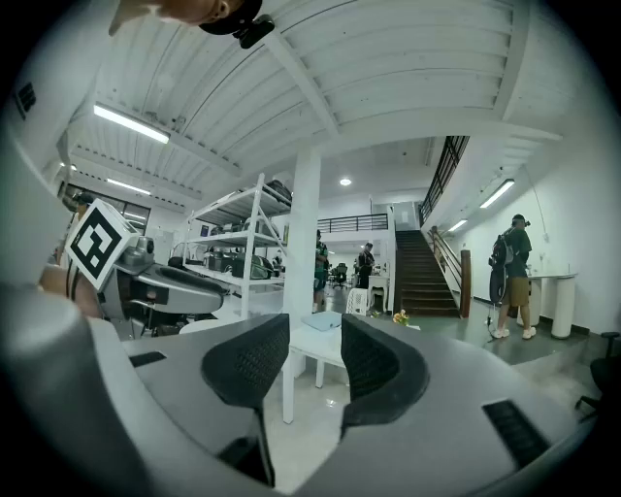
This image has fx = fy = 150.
Let me know the depth of the surface at (338,111).
=> 4.4 feet
Which has the lower depth value, the surface at (403,158) or the surface at (218,269)?
=> the surface at (218,269)
The surface at (431,174): less than 30 feet from camera?
=> yes
How far away from the viewer does the surface at (336,172) sit?
=> 22.2 feet
What's the distance to the surface at (226,123) from the camera position?
=> 4.7 feet
What is the depth value of the surface at (354,299)?
=> 2.8 feet
How far is the surface at (338,111) to the surface at (354,299)?
=> 6.3 feet
